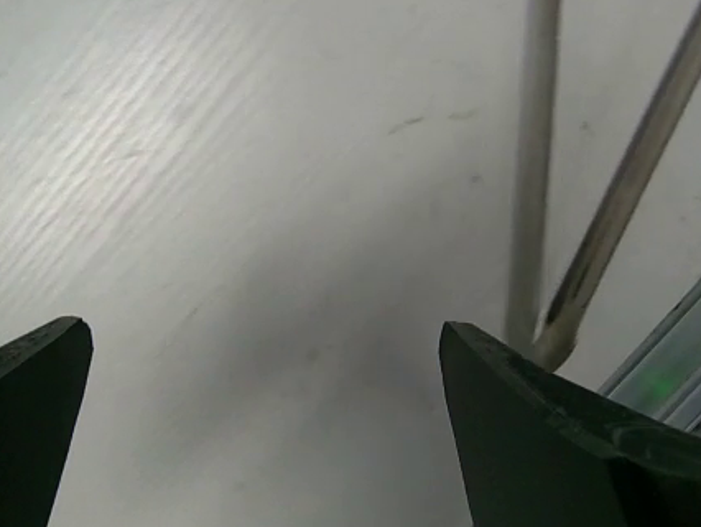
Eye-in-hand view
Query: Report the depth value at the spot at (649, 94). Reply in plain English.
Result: Around 28.0 cm.
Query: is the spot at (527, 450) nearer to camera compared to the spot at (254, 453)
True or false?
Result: true
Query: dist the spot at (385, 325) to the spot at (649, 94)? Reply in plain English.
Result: ~14.5 cm
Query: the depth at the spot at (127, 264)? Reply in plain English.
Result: Depth: 25.3 cm.
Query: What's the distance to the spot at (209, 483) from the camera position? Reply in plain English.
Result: 27.0 cm.
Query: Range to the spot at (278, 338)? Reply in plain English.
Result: It's 26.7 cm away.
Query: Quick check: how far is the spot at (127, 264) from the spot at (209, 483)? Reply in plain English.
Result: I'd say 9.9 cm.
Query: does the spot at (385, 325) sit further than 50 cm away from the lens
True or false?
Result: false
